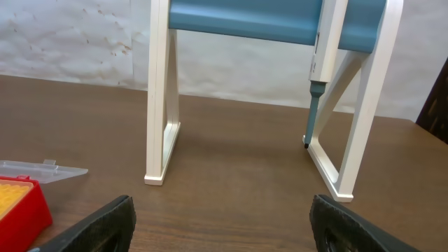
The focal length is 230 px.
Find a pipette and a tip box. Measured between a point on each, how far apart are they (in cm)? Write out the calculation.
Pipette: at (320, 77), depth ≈ 26.8 cm
Tip box: at (20, 203), depth ≈ 22.3 cm
Difference across the image ≈ 33.9 cm
Depth difference = 26.8 - 22.3 = 4.5 cm
Straight-line distance = √(difference across the image² + depth difference²) = √(33.9² + 4.5²) = 34.2 cm
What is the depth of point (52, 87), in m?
0.579
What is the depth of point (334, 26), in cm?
25.5
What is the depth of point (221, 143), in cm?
45.2
